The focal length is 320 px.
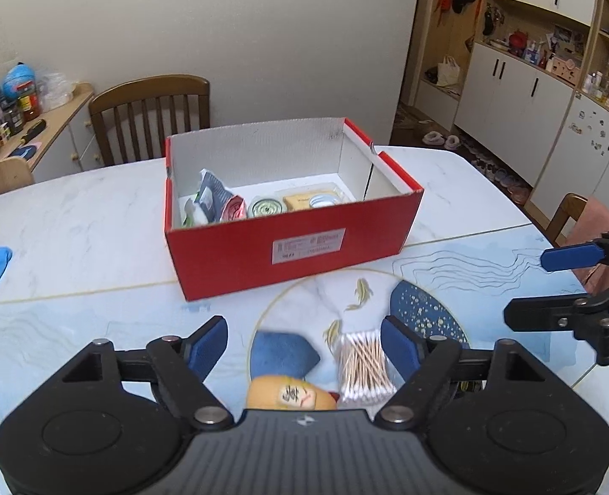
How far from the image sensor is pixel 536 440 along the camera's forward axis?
1.62 inches

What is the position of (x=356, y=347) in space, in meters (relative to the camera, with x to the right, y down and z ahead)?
(0.050, 0.097, 0.293)

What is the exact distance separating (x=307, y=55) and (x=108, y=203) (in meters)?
0.985

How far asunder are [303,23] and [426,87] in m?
2.244

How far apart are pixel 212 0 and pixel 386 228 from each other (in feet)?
3.403

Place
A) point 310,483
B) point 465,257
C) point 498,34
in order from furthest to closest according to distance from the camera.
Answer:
1. point 498,34
2. point 465,257
3. point 310,483

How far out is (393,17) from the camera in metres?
1.034

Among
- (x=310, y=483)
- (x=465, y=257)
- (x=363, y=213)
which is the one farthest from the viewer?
(x=465, y=257)

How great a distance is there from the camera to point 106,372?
2.75 inches

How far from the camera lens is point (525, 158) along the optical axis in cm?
184.5

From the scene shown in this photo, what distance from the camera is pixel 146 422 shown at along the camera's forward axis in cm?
5.4

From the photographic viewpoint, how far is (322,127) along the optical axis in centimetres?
47.8

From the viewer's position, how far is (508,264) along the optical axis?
16.80 inches

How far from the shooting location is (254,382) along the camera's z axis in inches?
9.70

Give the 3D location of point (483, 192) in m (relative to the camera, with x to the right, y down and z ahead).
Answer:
(0.368, -0.113, 0.570)

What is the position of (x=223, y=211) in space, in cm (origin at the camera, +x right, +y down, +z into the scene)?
(-10.4, -4.7, 39.6)

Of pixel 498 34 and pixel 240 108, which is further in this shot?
pixel 498 34

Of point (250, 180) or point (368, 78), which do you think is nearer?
point (250, 180)

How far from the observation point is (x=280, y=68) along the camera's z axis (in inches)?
43.02

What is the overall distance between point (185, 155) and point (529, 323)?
0.451 m

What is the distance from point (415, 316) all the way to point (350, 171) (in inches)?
10.15

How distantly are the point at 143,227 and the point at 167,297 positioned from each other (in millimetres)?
139
